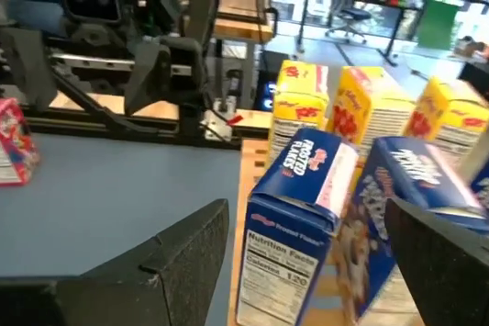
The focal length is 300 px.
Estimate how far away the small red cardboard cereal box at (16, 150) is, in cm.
46.8
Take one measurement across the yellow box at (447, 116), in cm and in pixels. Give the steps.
Real span ≈ 7.0 cm
Endpoints: (419, 98), (479, 136)
Apparent span = √((479 - 419)² + (136 - 98)²) = 71 px
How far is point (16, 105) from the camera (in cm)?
46.1
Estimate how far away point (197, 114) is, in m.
0.599
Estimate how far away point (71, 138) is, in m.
0.592
